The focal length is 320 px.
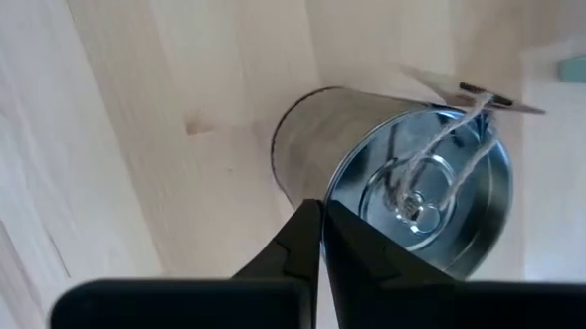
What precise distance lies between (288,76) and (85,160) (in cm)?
14.8

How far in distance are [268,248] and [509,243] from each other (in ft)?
0.87

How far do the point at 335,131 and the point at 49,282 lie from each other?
0.25 m

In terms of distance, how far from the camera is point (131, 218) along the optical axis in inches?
9.05

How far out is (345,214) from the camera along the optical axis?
0.09 metres

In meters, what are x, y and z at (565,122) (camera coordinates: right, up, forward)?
(0.201, 0.031, 0.235)

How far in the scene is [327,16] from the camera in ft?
0.67

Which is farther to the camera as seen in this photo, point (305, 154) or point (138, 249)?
point (138, 249)

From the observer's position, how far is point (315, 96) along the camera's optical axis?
211 millimetres

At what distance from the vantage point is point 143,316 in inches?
1.33

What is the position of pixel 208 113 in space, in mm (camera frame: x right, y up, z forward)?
(-56, 34, 215)

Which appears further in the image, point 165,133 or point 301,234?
point 165,133

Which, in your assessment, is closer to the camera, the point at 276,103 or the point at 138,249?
the point at 276,103

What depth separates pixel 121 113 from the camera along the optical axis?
211mm

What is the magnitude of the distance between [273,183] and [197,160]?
0.179ft

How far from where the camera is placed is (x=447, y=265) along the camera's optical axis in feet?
0.47

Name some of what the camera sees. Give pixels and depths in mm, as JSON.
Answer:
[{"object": "metal tin", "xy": [414, 181], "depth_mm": 133}]

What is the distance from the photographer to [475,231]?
0.14 meters
